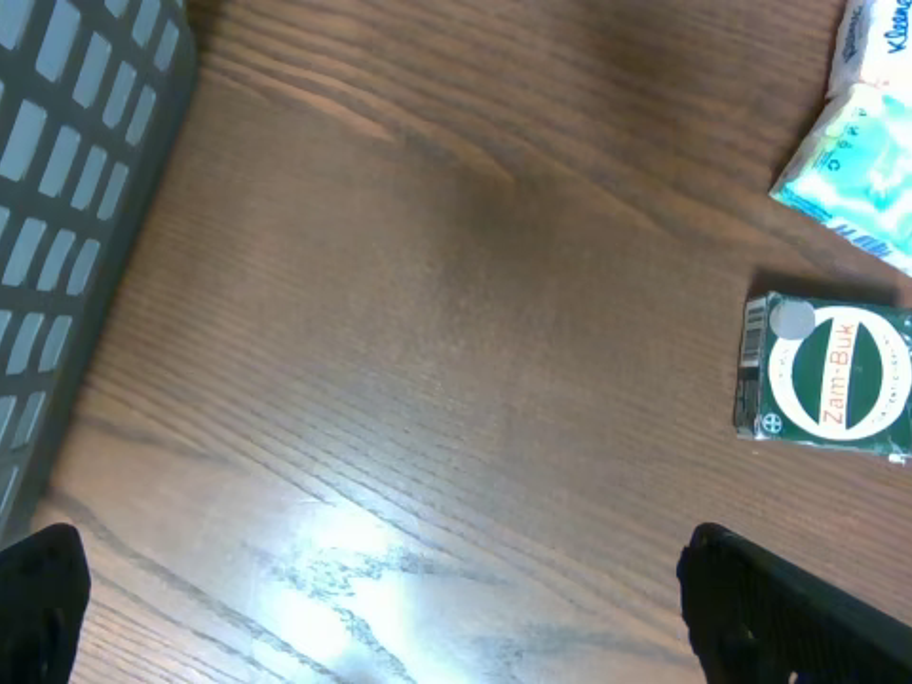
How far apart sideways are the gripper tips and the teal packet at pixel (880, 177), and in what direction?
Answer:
right 0.211 meters
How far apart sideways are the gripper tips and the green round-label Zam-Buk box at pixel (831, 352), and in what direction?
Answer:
right 0.191 meters
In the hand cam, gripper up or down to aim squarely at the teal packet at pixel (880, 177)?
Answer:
up
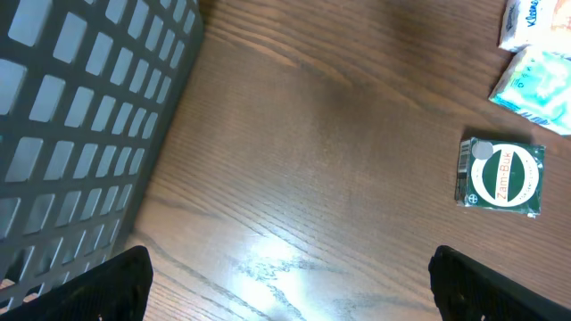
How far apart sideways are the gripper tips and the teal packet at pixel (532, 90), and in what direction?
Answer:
right 0.217 meters
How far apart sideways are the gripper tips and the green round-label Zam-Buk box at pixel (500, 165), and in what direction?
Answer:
right 0.192 meters
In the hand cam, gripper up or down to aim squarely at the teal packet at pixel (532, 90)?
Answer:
up
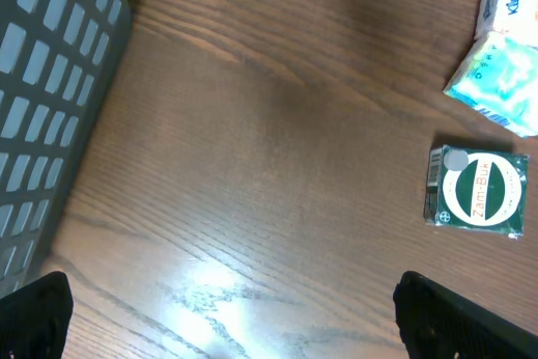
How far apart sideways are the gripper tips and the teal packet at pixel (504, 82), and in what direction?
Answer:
right 0.211 meters
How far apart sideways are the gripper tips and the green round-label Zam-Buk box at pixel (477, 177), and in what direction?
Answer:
right 0.192 meters
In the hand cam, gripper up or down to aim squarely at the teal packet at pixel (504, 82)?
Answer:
up
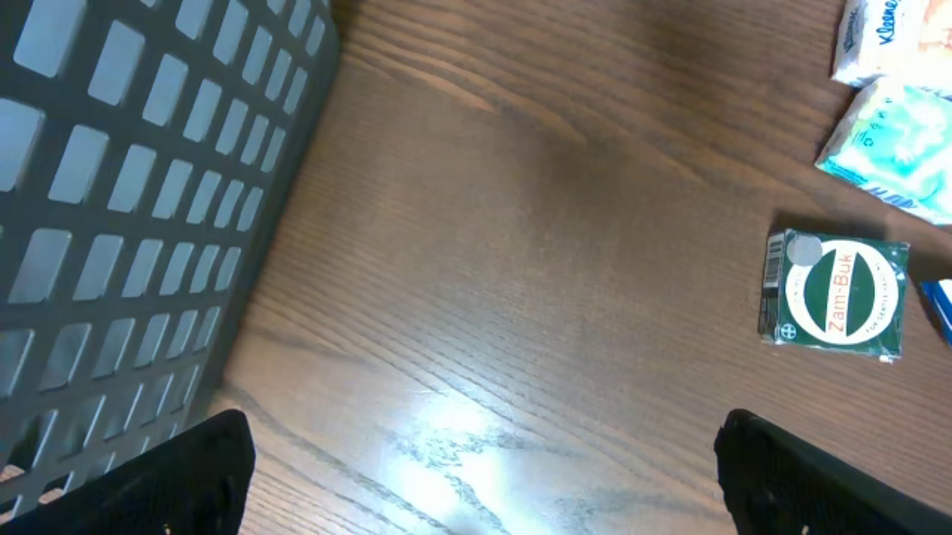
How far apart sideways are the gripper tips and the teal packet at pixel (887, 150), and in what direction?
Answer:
right 0.216 meters
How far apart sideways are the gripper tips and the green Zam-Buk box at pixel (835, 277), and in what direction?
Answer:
right 0.191 meters
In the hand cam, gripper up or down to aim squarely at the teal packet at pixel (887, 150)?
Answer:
up
